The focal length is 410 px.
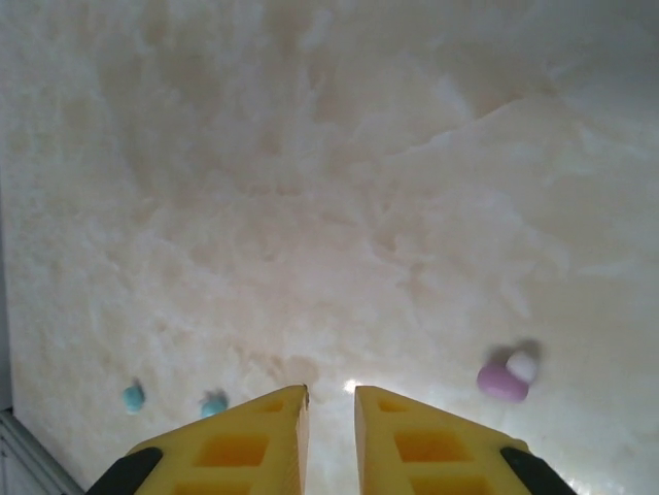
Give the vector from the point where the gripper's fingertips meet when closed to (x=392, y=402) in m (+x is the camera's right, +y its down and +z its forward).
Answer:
(0.012, -0.005, -0.012)

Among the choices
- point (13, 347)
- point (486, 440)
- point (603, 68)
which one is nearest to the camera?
point (486, 440)

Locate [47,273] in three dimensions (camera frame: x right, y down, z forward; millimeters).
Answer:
(-330, 26, 470)

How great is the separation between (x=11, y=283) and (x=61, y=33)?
343 mm

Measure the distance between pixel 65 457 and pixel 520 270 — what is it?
1.921ft

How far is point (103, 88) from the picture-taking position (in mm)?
354

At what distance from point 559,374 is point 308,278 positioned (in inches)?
5.46

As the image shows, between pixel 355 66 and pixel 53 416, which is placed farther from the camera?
pixel 53 416

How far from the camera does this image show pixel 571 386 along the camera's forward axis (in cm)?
17.1

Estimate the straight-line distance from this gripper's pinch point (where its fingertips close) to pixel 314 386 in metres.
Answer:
0.168

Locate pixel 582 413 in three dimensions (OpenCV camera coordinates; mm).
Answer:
(107, 68, 170)

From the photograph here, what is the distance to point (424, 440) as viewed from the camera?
71 millimetres

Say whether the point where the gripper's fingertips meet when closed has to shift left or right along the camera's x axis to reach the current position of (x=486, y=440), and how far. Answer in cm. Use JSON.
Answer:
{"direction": "right", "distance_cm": 2.5}

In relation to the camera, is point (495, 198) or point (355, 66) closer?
point (495, 198)

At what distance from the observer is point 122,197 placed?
1.170ft

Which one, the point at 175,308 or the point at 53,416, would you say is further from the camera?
the point at 53,416

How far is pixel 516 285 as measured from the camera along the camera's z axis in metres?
0.179

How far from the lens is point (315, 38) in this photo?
0.732ft

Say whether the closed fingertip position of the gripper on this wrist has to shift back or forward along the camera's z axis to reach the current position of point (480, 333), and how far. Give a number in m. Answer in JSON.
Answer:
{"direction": "forward", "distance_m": 0.097}

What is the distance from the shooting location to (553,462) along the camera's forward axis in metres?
0.178

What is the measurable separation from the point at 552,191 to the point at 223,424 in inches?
6.17

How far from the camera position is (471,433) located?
0.223 feet

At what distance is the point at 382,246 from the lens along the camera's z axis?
215 mm

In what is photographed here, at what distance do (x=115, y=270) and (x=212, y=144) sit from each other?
7.07 inches

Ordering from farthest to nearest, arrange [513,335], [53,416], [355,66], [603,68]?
[53,416]
[355,66]
[513,335]
[603,68]

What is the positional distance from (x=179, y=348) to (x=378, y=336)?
0.189 m

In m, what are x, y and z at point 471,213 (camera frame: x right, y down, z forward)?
(0.065, -0.017, 0.187)
